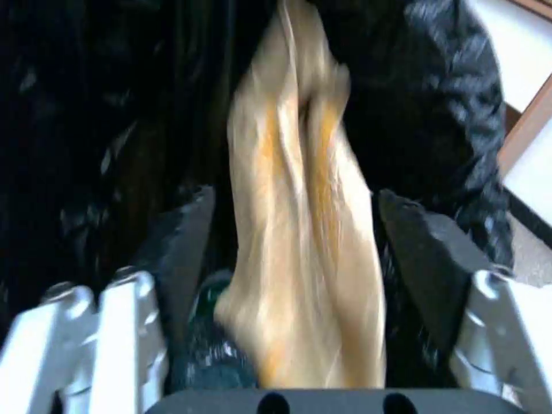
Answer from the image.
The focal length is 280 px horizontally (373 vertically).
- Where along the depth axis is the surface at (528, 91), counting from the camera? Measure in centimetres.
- 69.4 cm
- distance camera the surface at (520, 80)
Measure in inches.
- 27.6 in
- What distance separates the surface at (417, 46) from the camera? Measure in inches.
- 5.7 in
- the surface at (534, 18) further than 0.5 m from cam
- yes
